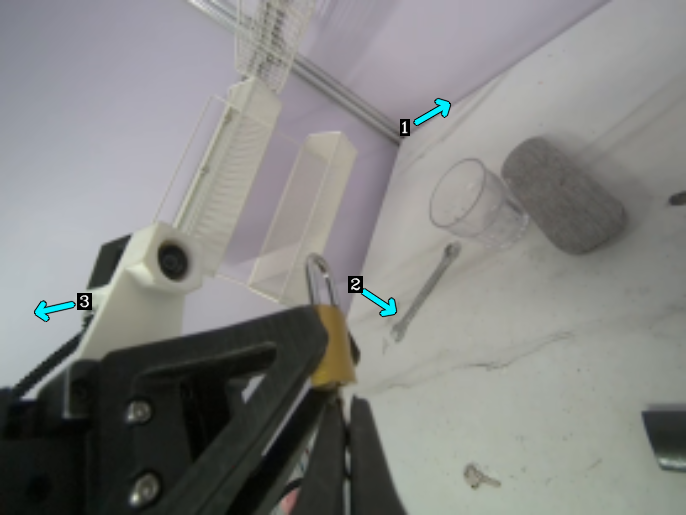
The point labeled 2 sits 51.9 cm from the camera.
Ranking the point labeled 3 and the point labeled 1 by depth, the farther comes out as the point labeled 1.
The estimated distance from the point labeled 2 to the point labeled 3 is 60.1 cm.
